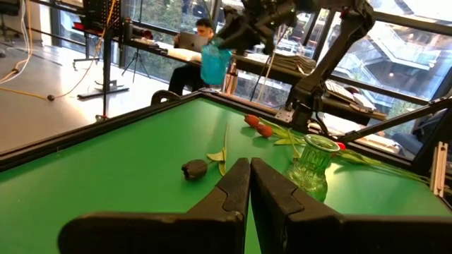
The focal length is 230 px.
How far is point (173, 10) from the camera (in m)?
3.525
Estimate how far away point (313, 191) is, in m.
0.336
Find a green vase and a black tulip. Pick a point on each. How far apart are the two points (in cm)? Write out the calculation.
Green vase: at (305, 173), depth ~ 34.1 cm
Black tulip: at (195, 168), depth ~ 39.1 cm
Difference in the image plane ~ 17.2 cm
Depth difference = 39.1 - 34.1 = 5.0 cm
Total distance = sqrt(difference in the image plane**2 + depth difference**2) = sqrt(17.2**2 + 5.0**2) = 17.9 cm
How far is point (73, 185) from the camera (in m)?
0.327
